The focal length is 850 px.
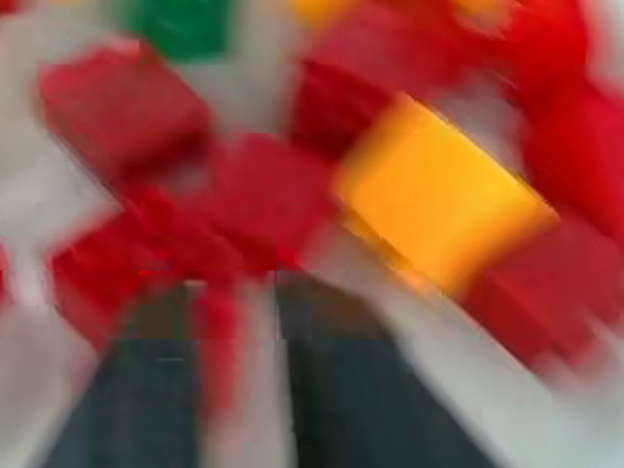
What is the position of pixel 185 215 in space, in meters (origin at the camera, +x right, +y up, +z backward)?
(-0.024, 0.003, -0.161)

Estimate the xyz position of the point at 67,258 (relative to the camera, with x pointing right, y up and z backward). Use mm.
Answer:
(-45, -5, -152)

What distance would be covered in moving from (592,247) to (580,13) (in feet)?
0.204

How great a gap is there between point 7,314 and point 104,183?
0.038m

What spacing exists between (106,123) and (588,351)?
10.7 cm

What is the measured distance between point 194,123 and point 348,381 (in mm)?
120

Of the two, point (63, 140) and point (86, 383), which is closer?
point (86, 383)

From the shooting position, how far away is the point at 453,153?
170 mm

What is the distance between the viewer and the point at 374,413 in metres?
0.072

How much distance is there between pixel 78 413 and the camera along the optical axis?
73mm

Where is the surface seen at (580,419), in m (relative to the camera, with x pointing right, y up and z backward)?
(0.051, -0.036, -0.171)

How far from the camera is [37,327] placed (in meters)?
0.164

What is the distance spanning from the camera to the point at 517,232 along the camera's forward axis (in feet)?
0.560

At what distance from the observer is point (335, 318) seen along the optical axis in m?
0.083

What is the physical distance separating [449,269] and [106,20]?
12.2 cm

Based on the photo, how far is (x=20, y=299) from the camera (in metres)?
0.168

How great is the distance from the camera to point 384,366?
7.8 cm

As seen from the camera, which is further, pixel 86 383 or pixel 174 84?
pixel 174 84

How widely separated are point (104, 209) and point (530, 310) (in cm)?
9.2

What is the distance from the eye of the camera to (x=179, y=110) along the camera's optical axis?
18.6 centimetres
